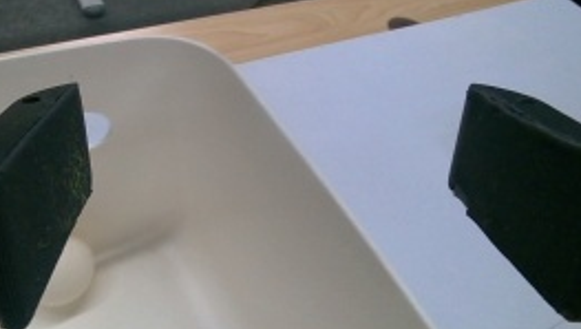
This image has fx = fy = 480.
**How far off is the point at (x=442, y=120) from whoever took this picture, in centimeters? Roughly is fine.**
45 centimeters

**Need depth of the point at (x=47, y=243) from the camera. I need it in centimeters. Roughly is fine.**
8 centimeters

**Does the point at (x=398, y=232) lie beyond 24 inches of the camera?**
No

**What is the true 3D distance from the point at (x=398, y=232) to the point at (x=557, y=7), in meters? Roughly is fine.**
0.47 meters

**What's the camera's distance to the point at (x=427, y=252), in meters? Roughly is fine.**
0.35 meters

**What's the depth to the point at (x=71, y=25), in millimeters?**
1437 millimeters

